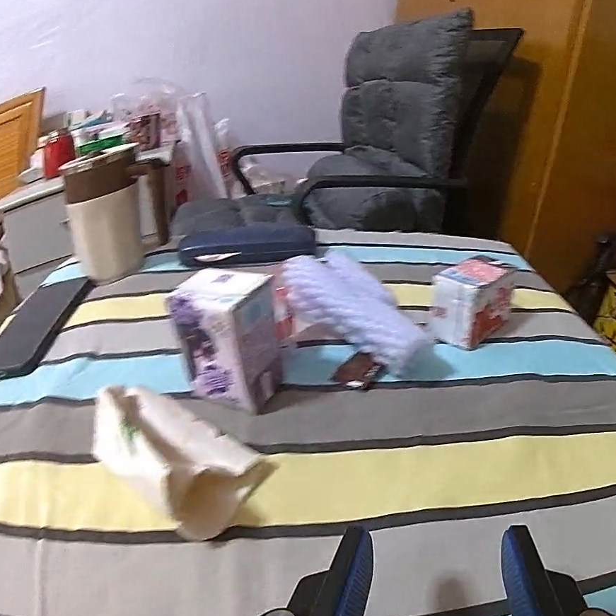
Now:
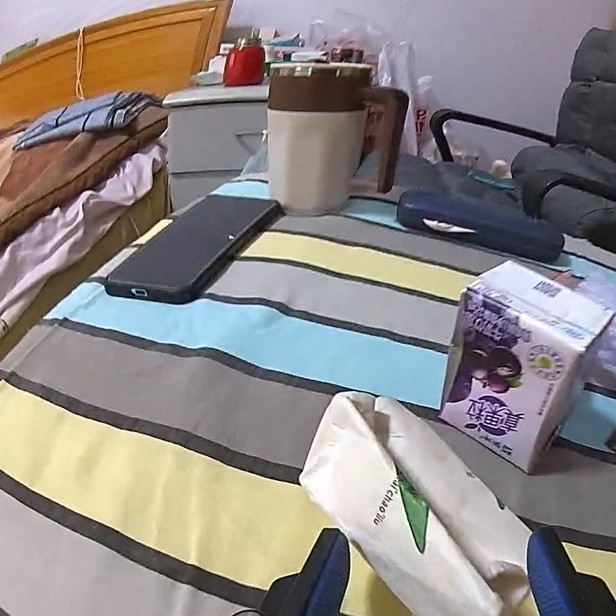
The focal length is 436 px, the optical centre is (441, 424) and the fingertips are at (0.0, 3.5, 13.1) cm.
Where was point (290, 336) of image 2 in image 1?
[97, 373]
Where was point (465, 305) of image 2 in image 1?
[171, 309]
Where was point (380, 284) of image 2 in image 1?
[159, 318]
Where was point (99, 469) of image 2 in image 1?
out of view
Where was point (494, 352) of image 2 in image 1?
[195, 333]
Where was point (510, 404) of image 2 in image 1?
[219, 366]
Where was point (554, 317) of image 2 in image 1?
[218, 294]
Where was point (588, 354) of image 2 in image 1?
[252, 313]
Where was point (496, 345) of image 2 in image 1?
[193, 328]
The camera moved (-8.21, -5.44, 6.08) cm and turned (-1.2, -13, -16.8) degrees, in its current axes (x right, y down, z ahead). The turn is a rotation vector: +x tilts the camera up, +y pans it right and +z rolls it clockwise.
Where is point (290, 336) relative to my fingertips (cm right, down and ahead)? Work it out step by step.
Match in image 1: (97, 373)
Lens distortion: too large to triangulate
Estimated depth ≈ 21.6 cm
Right of the camera ≈ -7.9 cm
Down from the camera ≈ -4.6 cm
Offset = (right, down, depth) − fingertips = (-7.9, -4.6, 21.6) − (0.0, 3.5, 13.1) = (-7.9, -8.1, 8.5) cm
Is that point where the fingertips would close? no
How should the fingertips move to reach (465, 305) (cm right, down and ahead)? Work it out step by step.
Match in image 1: (171, 309)
Lens distortion: too large to triangulate
Estimated depth ≈ 15.6 cm
Right of the camera = (x − centre x) × depth / focal length = (465 − 441) × 15.6 / 436 = 0.9 cm
Down from the camera = (y − centre y) × depth / focal length = (305 − 424) × 15.6 / 436 = -4.3 cm
Offset = (right, down, depth) − fingertips = (0.9, -4.3, 15.6) − (0.0, 3.5, 13.1) = (0.9, -7.8, 2.5) cm
Is that point where the fingertips would close? no
